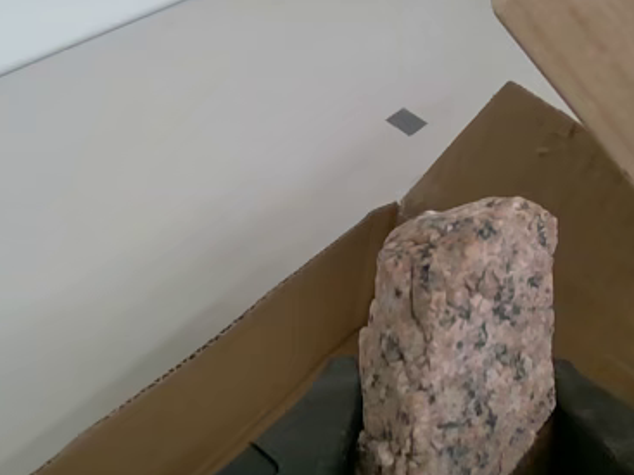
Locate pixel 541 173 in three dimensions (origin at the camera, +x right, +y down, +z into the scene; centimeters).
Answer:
(8.7, -2.5, 25.6)

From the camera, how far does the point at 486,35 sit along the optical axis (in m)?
0.583

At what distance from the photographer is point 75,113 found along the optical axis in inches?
18.83

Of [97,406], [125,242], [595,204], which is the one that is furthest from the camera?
[125,242]

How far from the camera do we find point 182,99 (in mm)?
496

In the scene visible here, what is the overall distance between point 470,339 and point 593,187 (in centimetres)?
19.2

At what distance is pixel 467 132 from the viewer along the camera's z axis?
269 millimetres

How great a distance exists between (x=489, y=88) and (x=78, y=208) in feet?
1.046

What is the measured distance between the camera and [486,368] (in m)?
0.079

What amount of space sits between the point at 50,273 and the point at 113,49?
0.207 meters

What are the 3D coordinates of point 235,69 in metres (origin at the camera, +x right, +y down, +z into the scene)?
(-0.060, -0.126, 0.523)

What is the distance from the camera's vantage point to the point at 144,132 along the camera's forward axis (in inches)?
18.57

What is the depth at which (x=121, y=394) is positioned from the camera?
34.8 centimetres

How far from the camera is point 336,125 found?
493 mm

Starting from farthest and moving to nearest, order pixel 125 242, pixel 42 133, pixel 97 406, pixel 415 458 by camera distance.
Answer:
1. pixel 42 133
2. pixel 125 242
3. pixel 97 406
4. pixel 415 458

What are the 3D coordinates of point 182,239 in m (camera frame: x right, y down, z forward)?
(-0.080, 0.002, 0.416)

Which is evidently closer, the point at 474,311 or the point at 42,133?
the point at 474,311

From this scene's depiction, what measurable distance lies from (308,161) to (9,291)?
200mm

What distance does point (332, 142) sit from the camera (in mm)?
482

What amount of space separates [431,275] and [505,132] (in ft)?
0.647

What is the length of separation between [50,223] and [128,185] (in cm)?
5.2

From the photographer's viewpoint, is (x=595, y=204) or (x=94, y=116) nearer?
(x=595, y=204)

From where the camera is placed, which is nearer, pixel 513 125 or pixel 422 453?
pixel 422 453
